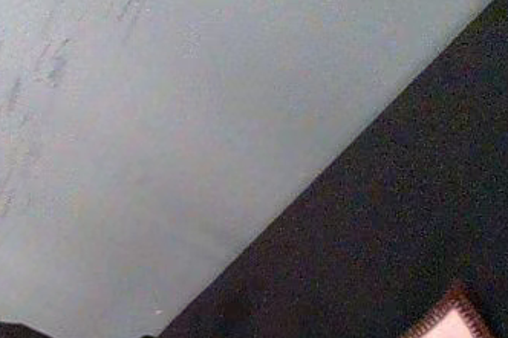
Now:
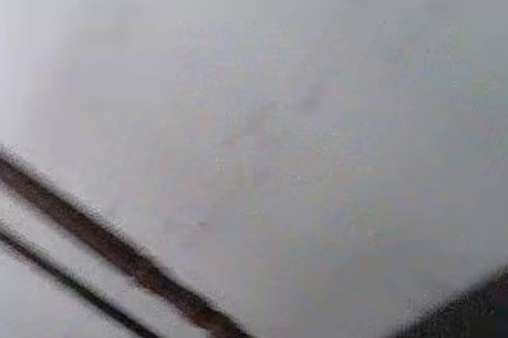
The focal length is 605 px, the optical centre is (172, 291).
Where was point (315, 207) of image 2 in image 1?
[93, 177]
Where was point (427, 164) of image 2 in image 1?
[183, 121]
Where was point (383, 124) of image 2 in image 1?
[130, 86]
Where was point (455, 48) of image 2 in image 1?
[174, 3]
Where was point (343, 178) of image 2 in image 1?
[110, 144]
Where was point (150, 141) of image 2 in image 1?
out of view
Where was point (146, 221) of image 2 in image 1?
out of view
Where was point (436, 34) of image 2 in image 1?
out of view
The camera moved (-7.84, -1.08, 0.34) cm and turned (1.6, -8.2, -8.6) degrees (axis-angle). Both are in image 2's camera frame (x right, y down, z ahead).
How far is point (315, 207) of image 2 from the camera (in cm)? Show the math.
Match in image 1: (93, 177)
Lens distortion: small
With the camera's turn undone = (93, 177) rotated by (-1.6, 8.2, 8.6) degrees = (196, 191)
Shift in x = 196 - 315 = -119 px
Pixels from centre = 196 - 172 = 24 px
Depth = (focal length × move right - pixels from centre × move ahead) / shift = (605 × (-7.84) - 24 × 0.34) / (-119) = (-4743.2 - 8.16) / (-119) = -4751.36 / (-119) = 39.9 cm
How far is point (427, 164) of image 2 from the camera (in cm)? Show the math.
Match in image 1: (183, 121)
Lens distortion: small
With the camera's turn undone = (183, 121) rotated by (-1.6, 8.2, 8.6) degrees = (294, 147)
Shift in x = 294 - 427 = -133 px
Pixels from centre = 294 - 172 = 122 px
Depth = (focal length × move right - pixels from centre × move ahead) / shift = (605 × (-7.84) - 122 × 0.34) / (-133) = (-4743.2 - 41.48) / (-133) = -4784.68 / (-133) = 36.0 cm
